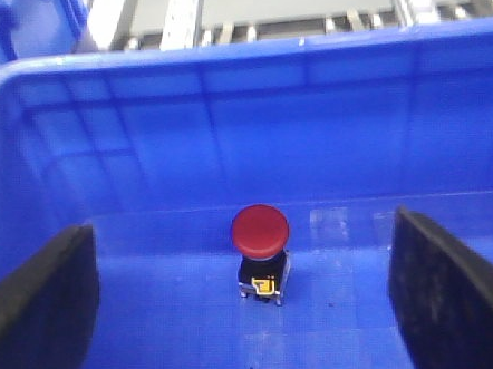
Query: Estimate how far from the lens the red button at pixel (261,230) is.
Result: 14 in
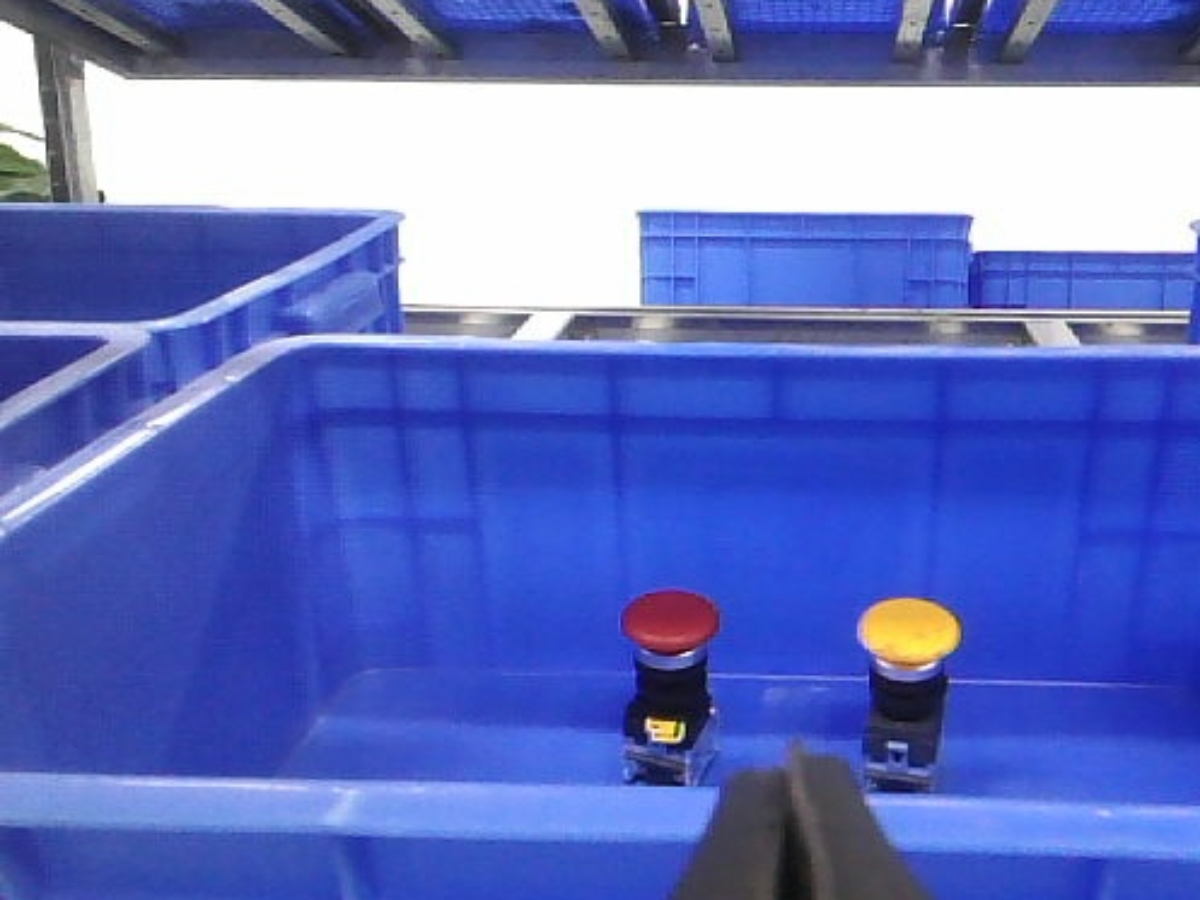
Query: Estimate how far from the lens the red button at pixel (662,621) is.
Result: 18 in
